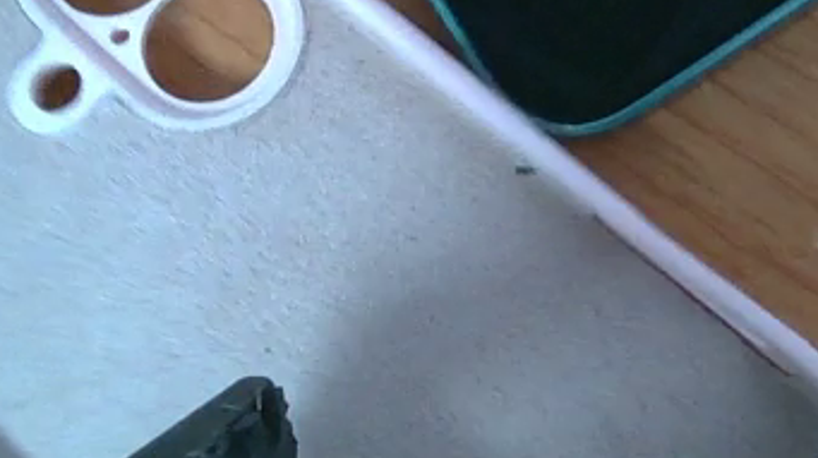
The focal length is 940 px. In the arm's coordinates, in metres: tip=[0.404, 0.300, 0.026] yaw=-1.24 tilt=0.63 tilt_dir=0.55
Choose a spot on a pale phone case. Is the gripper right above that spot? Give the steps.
Pale phone case: at (557, 430)
Spot straight below the gripper: (583, 397)
Gap right in the image ≈ -0.004 m
Gap up in the image ≈ -0.004 m
Image right, in the arm's axes = (cos(yaw), sin(yaw)) = (cos(-1.24), sin(-1.24)) = (0.325, -0.946)
Image up, in the arm's axes = (-sin(yaw), cos(yaw)) = (0.946, 0.325)
Move = gap right * image right + gap up * image up = -0.004 * (0.325, -0.946) + (-0.004) * (0.946, 0.325) = (-0.005, 0.002) m
Target = tip + move = (0.404, 0.300) + (-0.005, 0.002) = (0.399, 0.302) m
Length of the move = sqrt((-0.005)^2 + 0.002^2) = 0.005 m
Lined up (within 0.02 m)? 0.005 < 0.02, so yes
